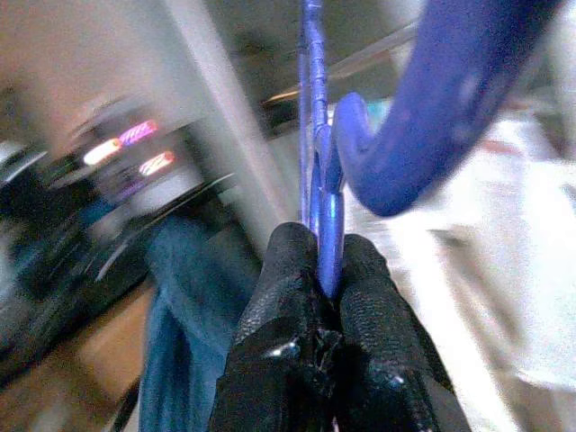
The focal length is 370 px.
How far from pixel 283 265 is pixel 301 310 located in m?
0.013

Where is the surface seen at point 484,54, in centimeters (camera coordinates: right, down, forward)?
(2.2, -1.7, 4.0)

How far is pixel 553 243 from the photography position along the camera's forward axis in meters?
0.372

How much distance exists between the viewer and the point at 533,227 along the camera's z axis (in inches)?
15.97

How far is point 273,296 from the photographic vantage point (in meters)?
0.064

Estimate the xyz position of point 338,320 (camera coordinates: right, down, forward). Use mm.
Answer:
(9, 20, 66)

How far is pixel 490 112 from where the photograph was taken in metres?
0.045

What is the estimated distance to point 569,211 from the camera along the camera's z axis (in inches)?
13.22

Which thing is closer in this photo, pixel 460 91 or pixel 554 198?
pixel 460 91

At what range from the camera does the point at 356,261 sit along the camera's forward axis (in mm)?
76

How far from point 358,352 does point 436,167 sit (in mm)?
31

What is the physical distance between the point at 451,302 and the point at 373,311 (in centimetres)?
43.9

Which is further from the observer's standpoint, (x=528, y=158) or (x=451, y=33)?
(x=528, y=158)

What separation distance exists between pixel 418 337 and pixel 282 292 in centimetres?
2.5

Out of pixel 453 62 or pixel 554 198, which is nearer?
pixel 453 62

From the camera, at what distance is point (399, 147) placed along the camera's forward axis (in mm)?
52

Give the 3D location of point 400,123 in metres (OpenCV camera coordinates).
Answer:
(0.016, -0.012, 0.051)

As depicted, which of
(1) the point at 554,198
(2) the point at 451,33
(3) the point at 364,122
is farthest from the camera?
(1) the point at 554,198

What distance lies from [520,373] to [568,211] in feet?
0.919

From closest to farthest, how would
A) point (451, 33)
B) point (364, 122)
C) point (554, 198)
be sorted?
1. point (451, 33)
2. point (364, 122)
3. point (554, 198)

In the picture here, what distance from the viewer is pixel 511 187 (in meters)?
0.425

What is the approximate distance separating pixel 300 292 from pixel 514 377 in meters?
0.560

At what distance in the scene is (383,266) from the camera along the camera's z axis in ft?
0.257
